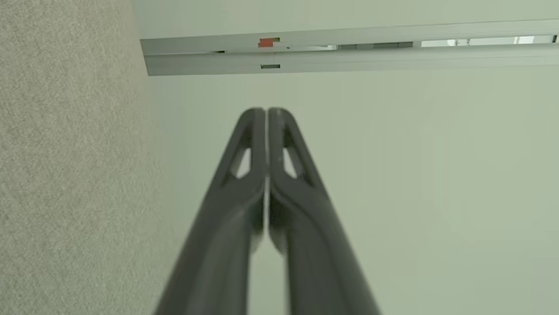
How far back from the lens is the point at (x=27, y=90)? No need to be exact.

approx. 0.23m

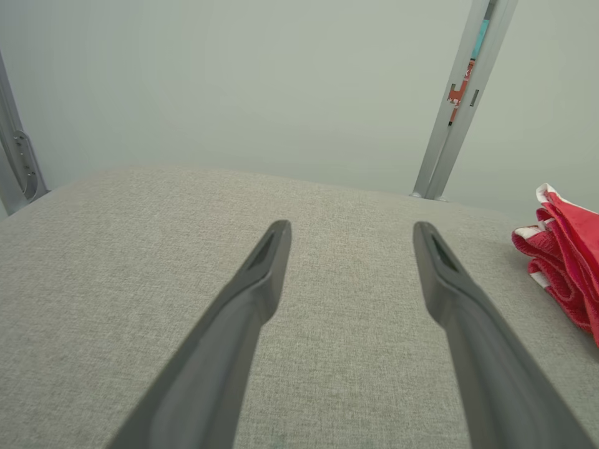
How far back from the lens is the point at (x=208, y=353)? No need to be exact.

approx. 0.06m

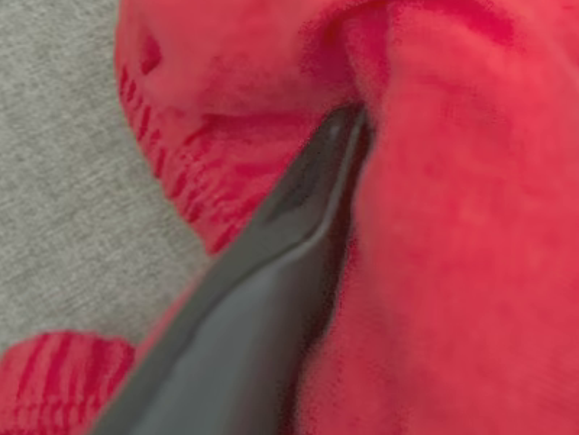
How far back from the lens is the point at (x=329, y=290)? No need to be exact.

approx. 0.09m

